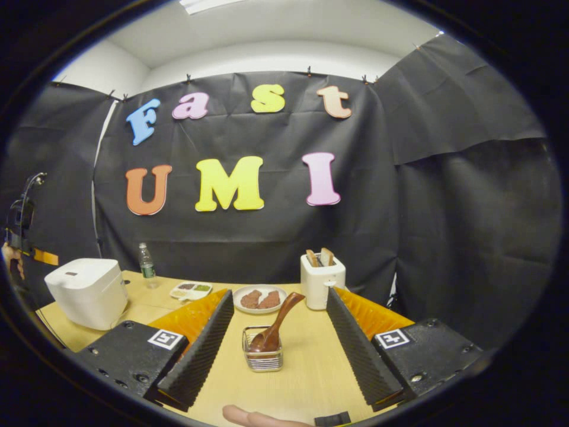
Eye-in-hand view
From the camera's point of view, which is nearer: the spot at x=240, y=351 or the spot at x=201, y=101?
the spot at x=240, y=351
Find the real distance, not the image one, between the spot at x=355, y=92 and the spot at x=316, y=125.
47.6 cm
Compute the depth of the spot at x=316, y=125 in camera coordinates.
95.3 cm
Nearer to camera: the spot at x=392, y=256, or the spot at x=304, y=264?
the spot at x=304, y=264
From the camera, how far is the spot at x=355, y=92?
96.4 cm
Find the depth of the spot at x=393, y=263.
91.9 cm
